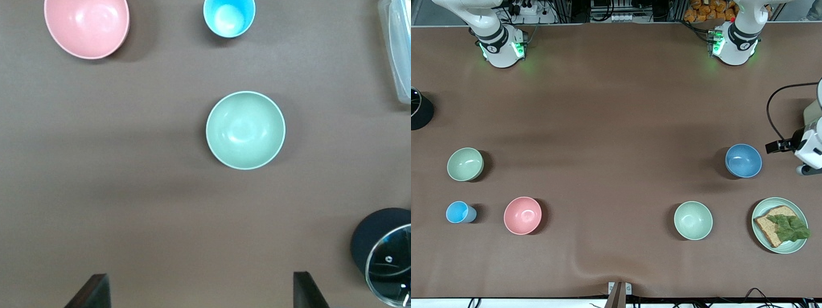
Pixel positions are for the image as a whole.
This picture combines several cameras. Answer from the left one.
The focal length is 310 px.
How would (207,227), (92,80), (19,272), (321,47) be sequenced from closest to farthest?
(321,47)
(92,80)
(207,227)
(19,272)

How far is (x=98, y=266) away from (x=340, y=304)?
524 mm

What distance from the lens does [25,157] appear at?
24.62 inches

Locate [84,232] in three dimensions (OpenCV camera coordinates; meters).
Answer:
(-0.247, 0.161, 0.648)

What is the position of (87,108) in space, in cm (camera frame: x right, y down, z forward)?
(-21.8, -8.5, 59.5)

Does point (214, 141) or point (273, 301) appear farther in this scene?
point (273, 301)

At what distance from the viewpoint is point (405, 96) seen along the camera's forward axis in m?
0.50

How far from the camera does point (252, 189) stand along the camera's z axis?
0.60 meters

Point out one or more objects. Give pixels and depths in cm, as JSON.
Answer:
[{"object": "green bowl", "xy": [245, 128], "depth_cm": 57.1}]

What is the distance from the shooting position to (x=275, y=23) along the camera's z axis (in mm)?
537

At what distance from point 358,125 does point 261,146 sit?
18.4 cm

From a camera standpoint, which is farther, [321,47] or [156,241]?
[156,241]

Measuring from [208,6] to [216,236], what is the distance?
424 mm

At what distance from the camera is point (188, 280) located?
654 mm

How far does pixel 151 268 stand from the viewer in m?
0.65

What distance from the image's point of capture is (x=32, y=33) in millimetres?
573

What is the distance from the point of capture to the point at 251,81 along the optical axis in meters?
0.56

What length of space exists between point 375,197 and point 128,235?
19.70 inches
